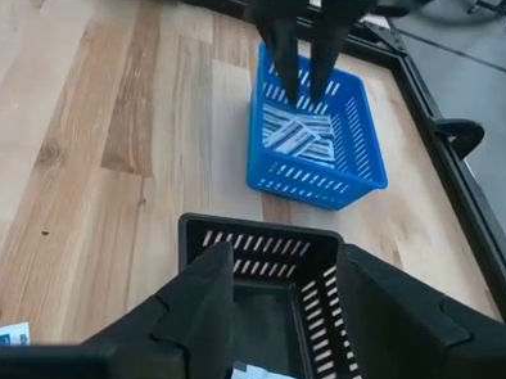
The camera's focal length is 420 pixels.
Q1. How much do the fingers need to go left or right to get in line with the black basket at (258, 233)?
A1. Left: 0.003 m.

Q2. Tell me the distance from the camera to the black basket at (258, 233).
A2. 0.265 m.

